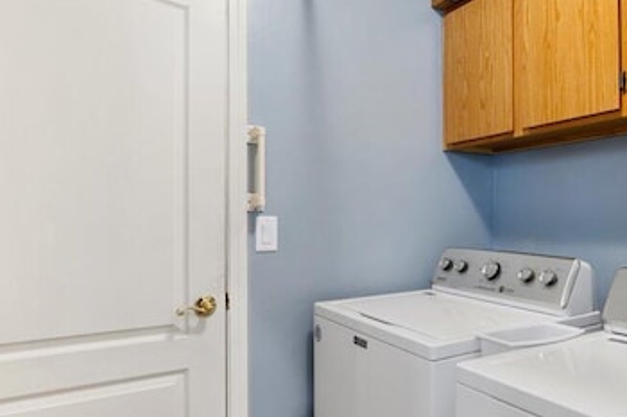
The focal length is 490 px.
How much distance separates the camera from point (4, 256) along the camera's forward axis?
156cm

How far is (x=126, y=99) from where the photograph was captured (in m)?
1.67

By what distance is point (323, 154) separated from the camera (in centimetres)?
194

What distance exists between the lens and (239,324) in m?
1.79

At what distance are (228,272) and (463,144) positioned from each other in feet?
3.58

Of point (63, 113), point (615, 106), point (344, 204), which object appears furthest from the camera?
point (344, 204)

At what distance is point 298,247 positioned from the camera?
190 centimetres

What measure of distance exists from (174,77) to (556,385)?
1454 mm

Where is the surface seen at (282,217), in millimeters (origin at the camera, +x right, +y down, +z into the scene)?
(-97, 33, 1876)

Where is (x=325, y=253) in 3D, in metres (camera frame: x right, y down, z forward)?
(0.06, 0.17, 1.94)

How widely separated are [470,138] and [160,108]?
3.82ft

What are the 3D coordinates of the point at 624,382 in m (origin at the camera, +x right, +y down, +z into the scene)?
(0.63, 0.35, 0.89)

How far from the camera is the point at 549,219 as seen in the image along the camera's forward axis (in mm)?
1945

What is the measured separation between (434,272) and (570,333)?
84 centimetres

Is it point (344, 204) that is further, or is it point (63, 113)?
point (344, 204)

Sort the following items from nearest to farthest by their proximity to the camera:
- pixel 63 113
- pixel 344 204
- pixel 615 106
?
pixel 615 106 → pixel 63 113 → pixel 344 204

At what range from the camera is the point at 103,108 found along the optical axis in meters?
1.64

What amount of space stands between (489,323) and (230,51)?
1253 mm

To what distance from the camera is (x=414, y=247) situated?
83.0 inches

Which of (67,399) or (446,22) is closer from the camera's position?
(67,399)

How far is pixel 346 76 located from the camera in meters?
1.99

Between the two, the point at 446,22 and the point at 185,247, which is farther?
the point at 446,22

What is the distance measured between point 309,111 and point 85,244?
2.80 feet
